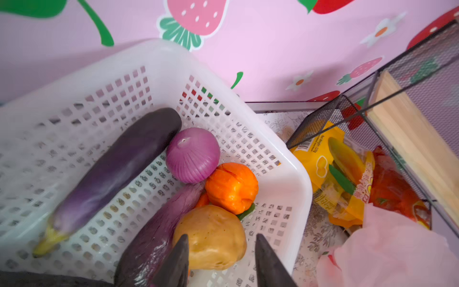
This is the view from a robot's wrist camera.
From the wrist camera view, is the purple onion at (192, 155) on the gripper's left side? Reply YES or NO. YES
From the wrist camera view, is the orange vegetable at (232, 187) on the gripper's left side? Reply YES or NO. NO
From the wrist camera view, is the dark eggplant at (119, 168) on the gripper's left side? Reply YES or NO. YES
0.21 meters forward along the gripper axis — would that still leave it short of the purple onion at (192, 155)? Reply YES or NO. NO
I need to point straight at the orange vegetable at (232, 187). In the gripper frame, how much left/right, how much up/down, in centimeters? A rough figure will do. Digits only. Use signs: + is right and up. (1, -3)
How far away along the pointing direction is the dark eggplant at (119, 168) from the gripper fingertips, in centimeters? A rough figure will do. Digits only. 9
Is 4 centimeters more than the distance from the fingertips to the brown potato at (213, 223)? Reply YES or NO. NO
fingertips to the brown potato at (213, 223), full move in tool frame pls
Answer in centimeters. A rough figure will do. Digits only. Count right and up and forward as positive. (-1, -5, 5)
